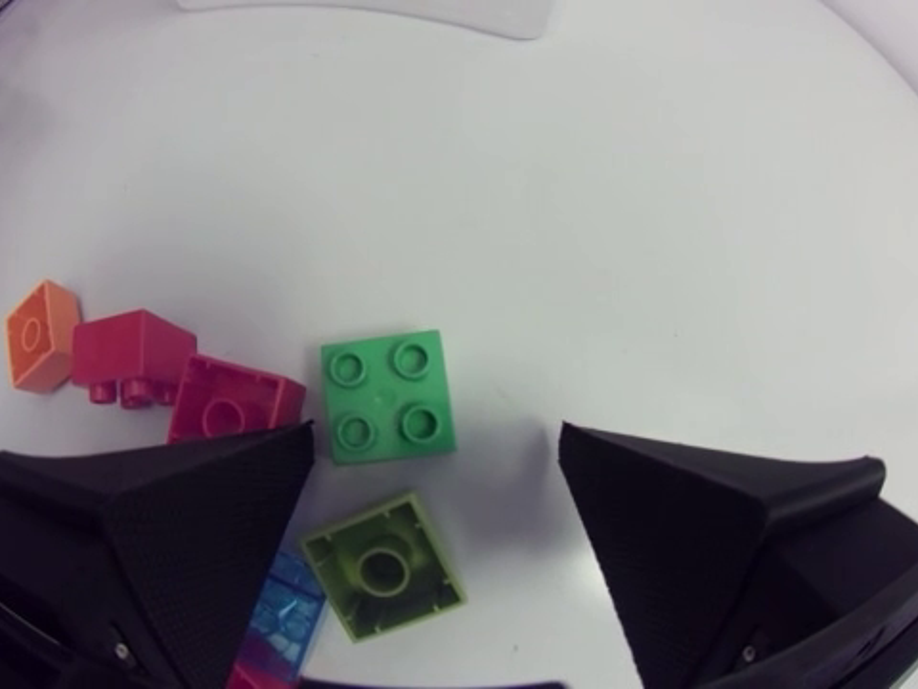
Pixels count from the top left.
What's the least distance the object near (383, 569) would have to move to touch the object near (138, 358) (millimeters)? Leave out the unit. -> 56
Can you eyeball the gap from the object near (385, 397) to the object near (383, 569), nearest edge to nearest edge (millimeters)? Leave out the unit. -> 9
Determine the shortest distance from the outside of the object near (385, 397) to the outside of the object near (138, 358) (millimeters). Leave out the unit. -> 46
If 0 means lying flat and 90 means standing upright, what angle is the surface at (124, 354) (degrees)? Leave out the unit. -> 1
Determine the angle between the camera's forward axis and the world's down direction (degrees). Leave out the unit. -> 13
